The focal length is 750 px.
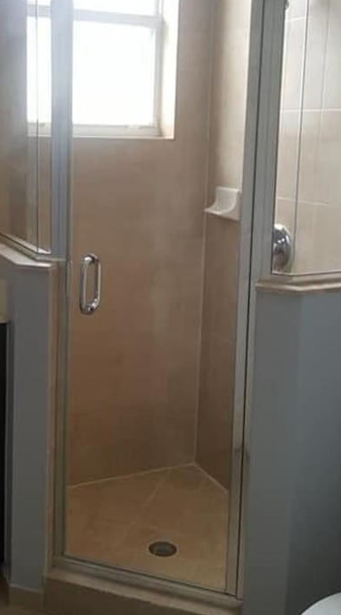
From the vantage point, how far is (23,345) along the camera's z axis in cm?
223

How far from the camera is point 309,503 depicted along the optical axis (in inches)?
83.0

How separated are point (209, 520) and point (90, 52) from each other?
177cm

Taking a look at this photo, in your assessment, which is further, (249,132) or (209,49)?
(209,49)

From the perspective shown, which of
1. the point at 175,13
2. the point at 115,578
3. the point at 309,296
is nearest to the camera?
the point at 309,296

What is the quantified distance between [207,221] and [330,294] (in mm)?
1083

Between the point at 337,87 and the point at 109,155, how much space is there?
37.4 inches

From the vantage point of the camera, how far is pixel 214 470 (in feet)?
10.1

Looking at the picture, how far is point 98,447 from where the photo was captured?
306 centimetres

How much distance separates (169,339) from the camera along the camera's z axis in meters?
3.09

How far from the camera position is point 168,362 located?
10.2 feet

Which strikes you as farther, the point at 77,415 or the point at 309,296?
the point at 77,415

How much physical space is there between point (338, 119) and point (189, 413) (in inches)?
56.5

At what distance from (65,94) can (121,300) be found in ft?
3.36

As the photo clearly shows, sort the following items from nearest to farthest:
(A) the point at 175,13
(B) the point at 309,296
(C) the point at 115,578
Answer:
(B) the point at 309,296 < (C) the point at 115,578 < (A) the point at 175,13

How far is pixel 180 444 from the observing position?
10.4 feet

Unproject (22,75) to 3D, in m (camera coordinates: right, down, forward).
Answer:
(-0.50, -0.78, 2.44)

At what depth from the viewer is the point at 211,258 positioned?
299cm

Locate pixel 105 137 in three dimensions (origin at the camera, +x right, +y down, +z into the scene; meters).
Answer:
(-0.25, -0.65, 2.81)

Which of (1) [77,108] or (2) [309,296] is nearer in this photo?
(2) [309,296]

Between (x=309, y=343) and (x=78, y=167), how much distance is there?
3.98ft

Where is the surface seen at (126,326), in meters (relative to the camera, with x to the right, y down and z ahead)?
(-0.18, 0.08, 3.02)

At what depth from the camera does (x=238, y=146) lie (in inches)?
103
